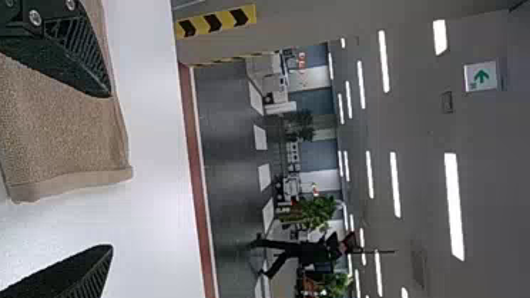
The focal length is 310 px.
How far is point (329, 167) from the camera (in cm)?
986.6
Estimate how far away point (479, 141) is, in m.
2.999
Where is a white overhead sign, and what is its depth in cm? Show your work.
Position in the image: (493, 67)
Opposite edges: (479, 63), (482, 90)
Span in pixels = √((482 - 479)² + (90 - 63)²) = 27 px
Real span ≈ 22.5 cm
Depth = focal length · real span / span in pixels = 310 · 22.5 / 27 = 258.3 cm
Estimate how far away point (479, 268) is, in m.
3.234
